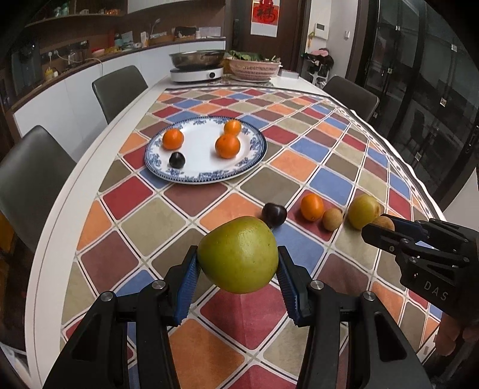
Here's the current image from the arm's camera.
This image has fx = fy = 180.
(1) If a scanner moves across this frame right to left, which of the green pear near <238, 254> or the small brown fruit near <383, 222> gets scanned earlier?
Solution: The small brown fruit
(2) To make space for a caption beside the green pear, away from the yellow fruit near <365, 208>, should the image be padded on the left or right edge?
Solution: Left
(3) If this photo were converted to a disparity image with closer points shown lighter, which would be lighter, the small brown fruit near <383, 222> or the yellow fruit near <365, 208>?
Solution: The small brown fruit
